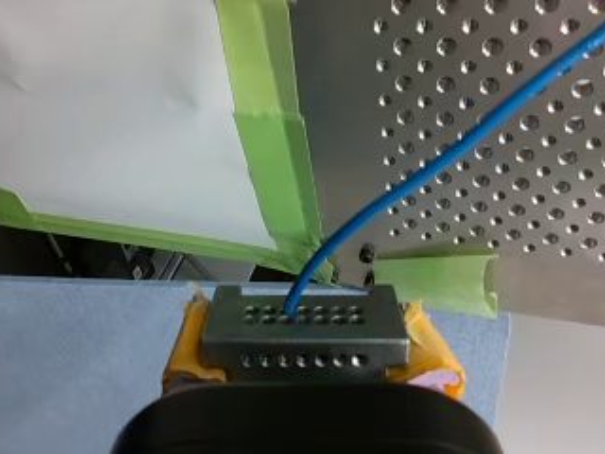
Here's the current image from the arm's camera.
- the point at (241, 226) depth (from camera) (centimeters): 42.2
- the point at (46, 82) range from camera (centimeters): 38.2
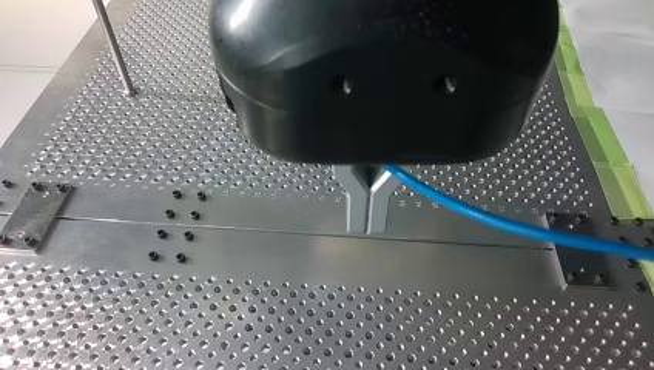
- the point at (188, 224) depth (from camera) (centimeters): 54.9
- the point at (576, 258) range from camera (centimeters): 52.4
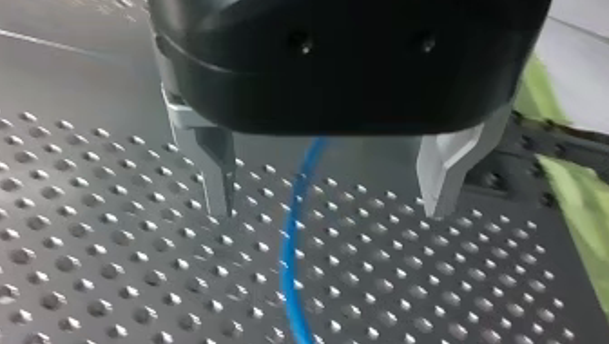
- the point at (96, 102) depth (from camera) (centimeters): 33.1
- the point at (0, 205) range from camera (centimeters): 26.4
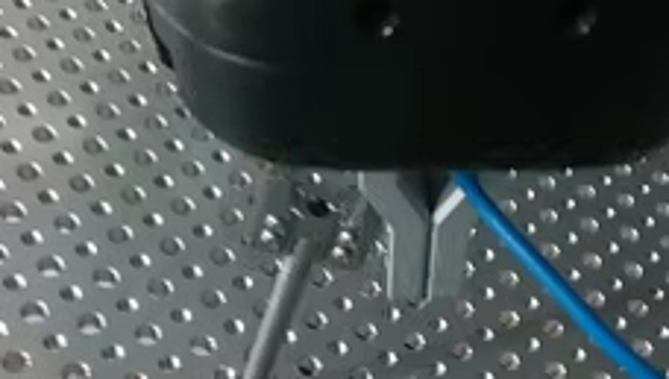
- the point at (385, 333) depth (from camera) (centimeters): 34.6
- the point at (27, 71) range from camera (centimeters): 38.4
